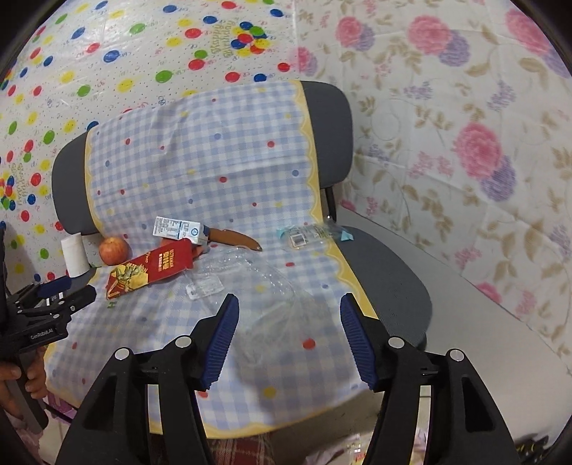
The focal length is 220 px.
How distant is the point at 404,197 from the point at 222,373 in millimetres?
529

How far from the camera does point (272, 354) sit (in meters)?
0.239

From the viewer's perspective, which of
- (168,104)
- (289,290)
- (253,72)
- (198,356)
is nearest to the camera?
(198,356)

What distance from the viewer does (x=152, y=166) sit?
384 mm

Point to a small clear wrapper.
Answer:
(306, 234)

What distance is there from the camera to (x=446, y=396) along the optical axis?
0.043 m

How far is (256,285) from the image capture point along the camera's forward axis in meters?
0.346

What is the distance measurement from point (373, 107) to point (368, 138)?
93 millimetres

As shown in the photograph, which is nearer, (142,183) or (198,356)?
(198,356)

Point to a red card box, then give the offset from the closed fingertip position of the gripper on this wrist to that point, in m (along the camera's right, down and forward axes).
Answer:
[152, 268], offset (-0.249, 0.008, 0.216)

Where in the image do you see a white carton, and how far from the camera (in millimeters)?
[180, 229], 391 millimeters

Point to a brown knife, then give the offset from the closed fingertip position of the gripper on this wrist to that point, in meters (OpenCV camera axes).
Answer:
(234,237), offset (-0.118, -0.051, 0.341)

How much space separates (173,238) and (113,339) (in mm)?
226

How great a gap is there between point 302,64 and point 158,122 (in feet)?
1.835

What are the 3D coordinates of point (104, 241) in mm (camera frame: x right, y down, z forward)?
(-461, -6, 410)

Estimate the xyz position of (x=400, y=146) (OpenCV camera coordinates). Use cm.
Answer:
(26.9, -23.5, 44.5)

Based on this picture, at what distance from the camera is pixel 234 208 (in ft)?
1.610

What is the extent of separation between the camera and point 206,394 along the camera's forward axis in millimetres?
206

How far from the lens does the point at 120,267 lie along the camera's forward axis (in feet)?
1.188

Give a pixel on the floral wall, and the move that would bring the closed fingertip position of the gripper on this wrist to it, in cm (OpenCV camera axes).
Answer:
(464, 142), offset (34.7, -23.7, 16.6)

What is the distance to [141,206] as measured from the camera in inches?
16.15

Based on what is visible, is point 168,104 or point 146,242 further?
point 146,242
